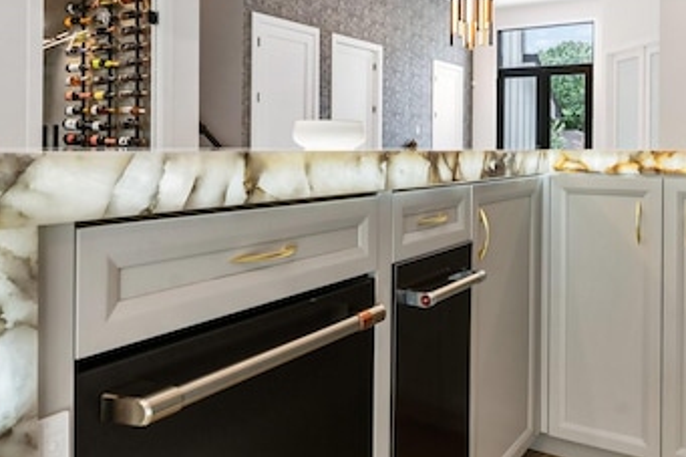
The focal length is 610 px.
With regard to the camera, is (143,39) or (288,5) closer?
(143,39)

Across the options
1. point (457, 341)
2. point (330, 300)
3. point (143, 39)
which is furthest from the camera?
point (143, 39)

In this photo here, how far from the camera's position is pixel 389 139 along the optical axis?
22.2 ft

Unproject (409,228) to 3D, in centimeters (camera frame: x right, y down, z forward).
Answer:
(14, 0, 129)

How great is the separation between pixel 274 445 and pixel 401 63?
631 centimetres

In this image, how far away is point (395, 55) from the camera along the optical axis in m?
6.72

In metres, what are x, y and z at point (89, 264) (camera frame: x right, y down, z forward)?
(-0.27, 0.03, 0.75)

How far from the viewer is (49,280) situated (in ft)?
2.37

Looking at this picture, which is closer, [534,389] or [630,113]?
[534,389]

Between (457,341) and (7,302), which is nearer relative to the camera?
(7,302)

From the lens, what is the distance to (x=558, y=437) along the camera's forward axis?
2.00 meters

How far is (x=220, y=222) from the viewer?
872mm

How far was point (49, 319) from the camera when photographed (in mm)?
724

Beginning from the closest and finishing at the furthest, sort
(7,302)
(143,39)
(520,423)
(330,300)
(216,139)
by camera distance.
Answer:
(7,302) < (330,300) < (520,423) < (143,39) < (216,139)

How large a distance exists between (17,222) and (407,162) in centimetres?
73

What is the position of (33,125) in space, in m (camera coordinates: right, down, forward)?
(-1.49, -0.53, 3.29)

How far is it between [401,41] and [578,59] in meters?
2.78

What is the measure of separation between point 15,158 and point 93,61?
398cm

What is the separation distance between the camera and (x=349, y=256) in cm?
111

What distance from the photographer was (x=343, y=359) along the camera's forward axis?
112 cm

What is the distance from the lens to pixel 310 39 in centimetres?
550

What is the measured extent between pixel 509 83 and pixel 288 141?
4270 mm

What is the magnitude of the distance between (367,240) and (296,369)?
26cm
